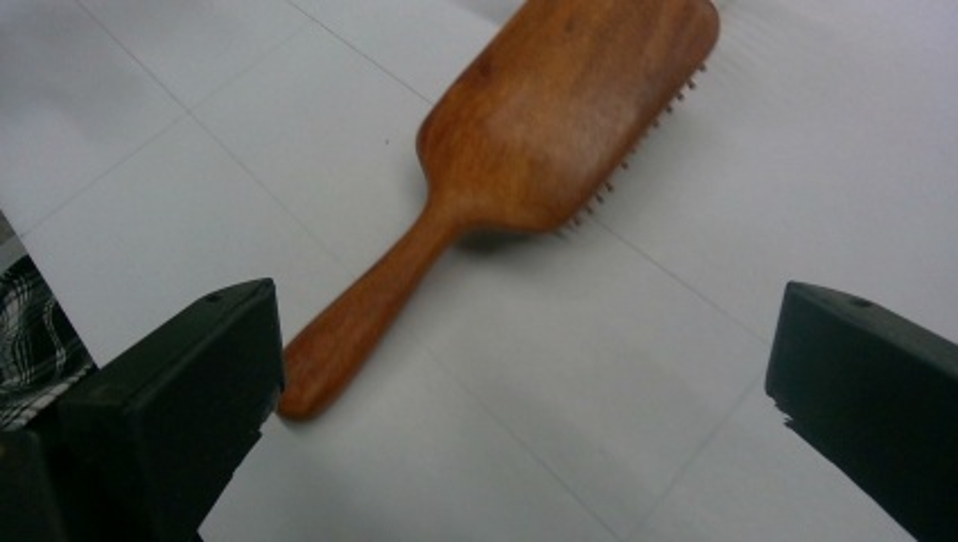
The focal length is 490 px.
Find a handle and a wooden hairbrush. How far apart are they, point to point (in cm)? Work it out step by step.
Handle: pixel (337, 339), depth ≈ 18.9 cm
Wooden hairbrush: pixel (534, 127), depth ≈ 19.0 cm
Difference in the image plane ≈ 11.2 cm
Depth difference = 19.0 − 18.9 = 0.1 cm
Distance = √(difference in the image plane² + depth difference²) = √(11.2² + 0.1²) = 11.2 cm
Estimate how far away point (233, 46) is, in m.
0.296
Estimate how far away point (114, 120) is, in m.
0.282
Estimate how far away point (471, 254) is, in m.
0.220
